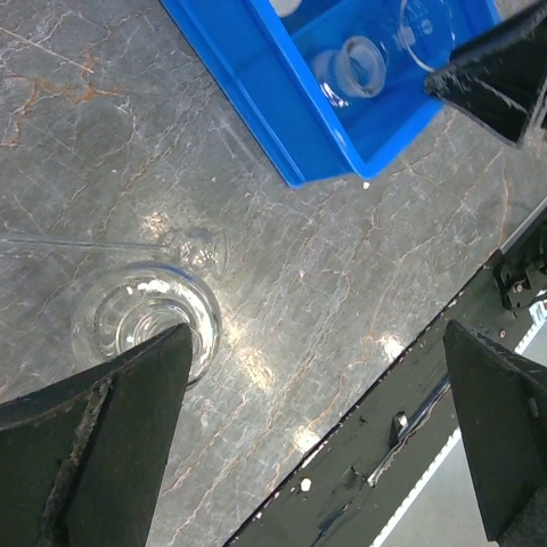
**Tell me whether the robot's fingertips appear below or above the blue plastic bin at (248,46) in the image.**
Below.

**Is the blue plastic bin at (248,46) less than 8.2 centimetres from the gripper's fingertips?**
No.

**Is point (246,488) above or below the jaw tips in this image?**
Below.

